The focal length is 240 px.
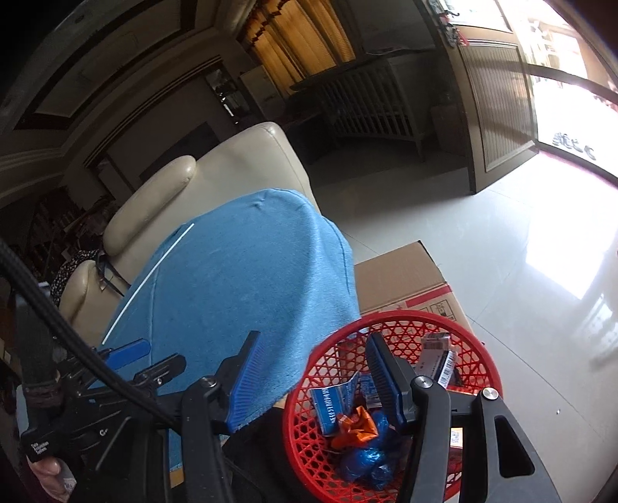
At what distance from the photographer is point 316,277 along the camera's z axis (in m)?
0.315

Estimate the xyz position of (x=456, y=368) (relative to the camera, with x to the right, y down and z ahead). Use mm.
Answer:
(180, 122, 243)

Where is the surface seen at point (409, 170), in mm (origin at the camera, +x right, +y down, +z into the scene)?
(720, -760, 1568)

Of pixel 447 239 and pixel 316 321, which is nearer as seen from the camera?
pixel 316 321

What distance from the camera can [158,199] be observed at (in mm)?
723

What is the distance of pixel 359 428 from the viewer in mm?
224

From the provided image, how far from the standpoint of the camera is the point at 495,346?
1.975 feet

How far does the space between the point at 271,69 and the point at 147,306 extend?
4.596 m

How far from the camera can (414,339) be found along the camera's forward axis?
28.3cm

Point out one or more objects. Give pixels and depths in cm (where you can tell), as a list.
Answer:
- orange wrapper [355, 424]: 23.2 cm
- red mesh basket [301, 437]
- white carton [437, 358]: 23.8 cm
- cream leather sofa [216, 170]: 79.2 cm
- shiny tiled floor [502, 248]: 82.8 cm
- cardboard box [402, 279]: 46.1 cm

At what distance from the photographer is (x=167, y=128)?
3352 mm

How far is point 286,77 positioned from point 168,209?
151.90 inches

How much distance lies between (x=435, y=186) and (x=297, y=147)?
5.714 feet

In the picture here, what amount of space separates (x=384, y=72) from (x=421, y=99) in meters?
0.336

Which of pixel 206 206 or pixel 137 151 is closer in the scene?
pixel 206 206

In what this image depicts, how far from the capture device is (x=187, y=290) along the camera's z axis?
18.06 inches

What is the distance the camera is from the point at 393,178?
62.55 inches

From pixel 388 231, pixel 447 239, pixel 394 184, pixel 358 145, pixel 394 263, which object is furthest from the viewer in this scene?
pixel 358 145
